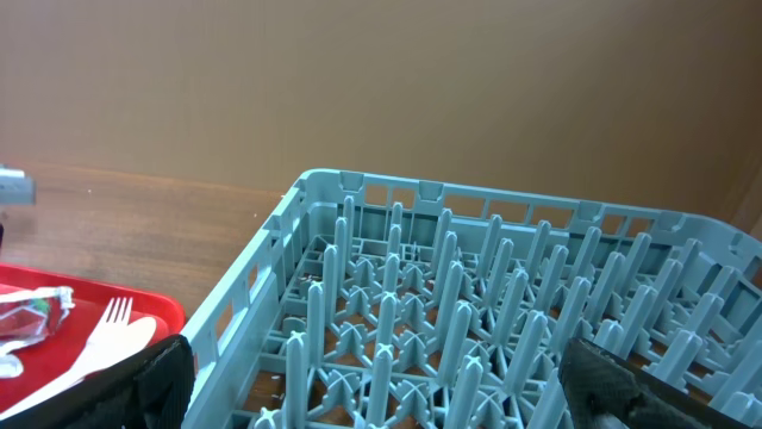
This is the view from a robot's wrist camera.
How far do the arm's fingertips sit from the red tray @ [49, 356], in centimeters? 34.1
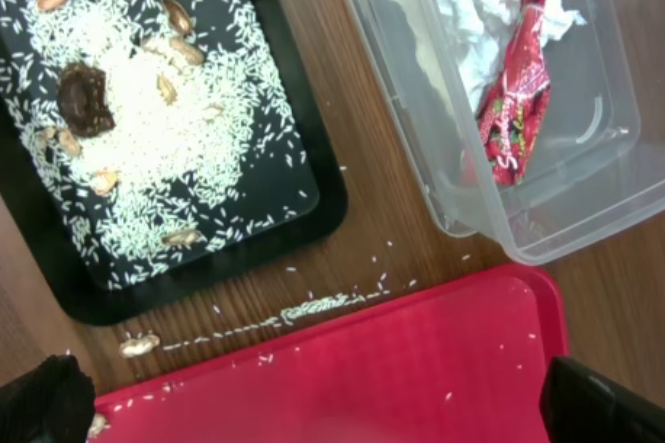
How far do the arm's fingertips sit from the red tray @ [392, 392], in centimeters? 30.8
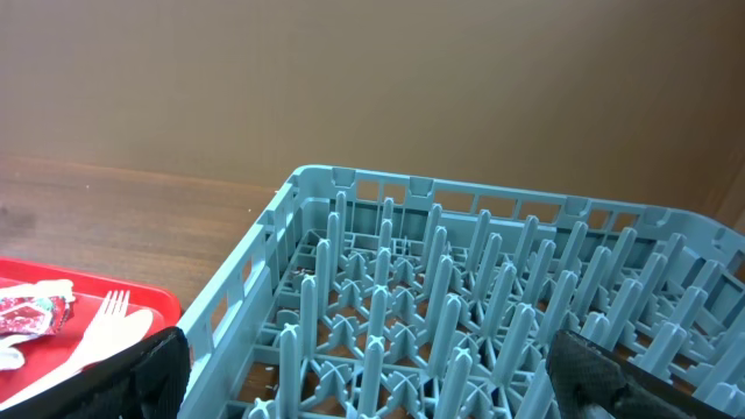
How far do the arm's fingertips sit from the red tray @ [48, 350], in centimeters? 33.8
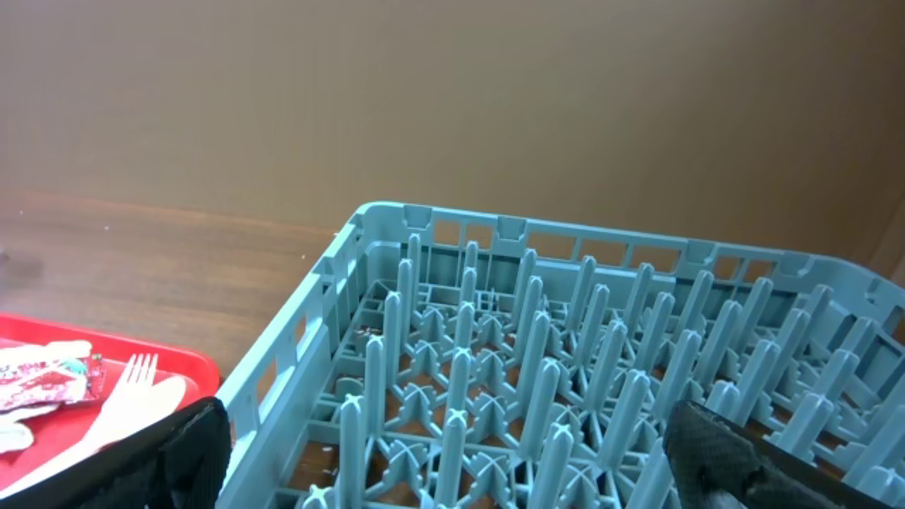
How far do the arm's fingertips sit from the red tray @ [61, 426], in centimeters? 33.8
